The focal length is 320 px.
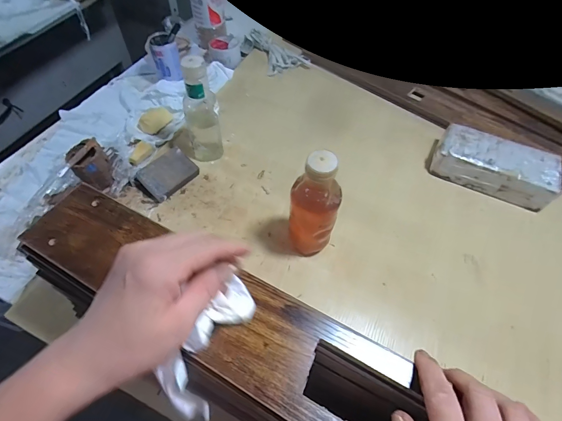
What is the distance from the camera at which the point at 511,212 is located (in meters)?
0.618

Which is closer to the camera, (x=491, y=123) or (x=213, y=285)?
(x=213, y=285)

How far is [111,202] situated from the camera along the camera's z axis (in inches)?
13.38

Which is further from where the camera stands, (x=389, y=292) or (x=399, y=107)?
(x=399, y=107)

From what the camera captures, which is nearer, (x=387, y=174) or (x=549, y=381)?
(x=549, y=381)

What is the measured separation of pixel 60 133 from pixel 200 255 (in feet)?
2.310

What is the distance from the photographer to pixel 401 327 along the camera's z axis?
48.2 cm

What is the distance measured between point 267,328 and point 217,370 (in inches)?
2.05

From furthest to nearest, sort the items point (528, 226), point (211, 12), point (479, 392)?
1. point (211, 12)
2. point (528, 226)
3. point (479, 392)

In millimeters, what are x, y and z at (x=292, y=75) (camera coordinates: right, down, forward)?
(30, -352, 835)

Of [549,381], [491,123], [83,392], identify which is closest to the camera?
[83,392]

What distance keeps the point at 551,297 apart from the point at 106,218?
0.650m

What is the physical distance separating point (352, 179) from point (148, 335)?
0.537m

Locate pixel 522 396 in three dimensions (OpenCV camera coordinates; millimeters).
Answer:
(327, 254, 451)

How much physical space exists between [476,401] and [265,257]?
35.2cm

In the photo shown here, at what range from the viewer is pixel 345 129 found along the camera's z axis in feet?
2.362

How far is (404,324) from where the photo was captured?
1.595 feet

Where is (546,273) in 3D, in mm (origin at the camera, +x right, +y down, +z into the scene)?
(436, 105, 547)

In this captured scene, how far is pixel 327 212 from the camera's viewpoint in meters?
0.443

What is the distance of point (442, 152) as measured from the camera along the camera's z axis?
61.7cm

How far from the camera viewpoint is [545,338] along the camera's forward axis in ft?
1.616

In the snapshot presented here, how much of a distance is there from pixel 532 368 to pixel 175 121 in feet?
2.599

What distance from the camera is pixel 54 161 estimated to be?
0.608 m
